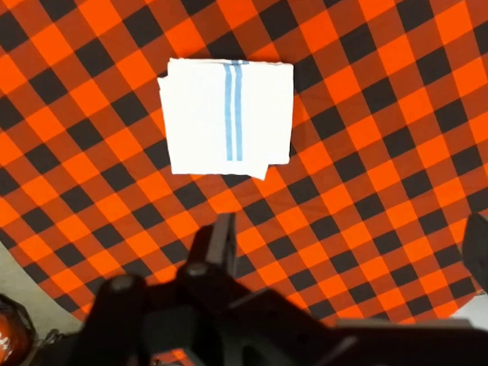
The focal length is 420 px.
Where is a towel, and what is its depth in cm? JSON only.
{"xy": [225, 97], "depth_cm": 56.5}
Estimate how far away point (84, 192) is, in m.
0.656
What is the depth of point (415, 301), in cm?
77.1
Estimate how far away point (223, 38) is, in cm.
55.3
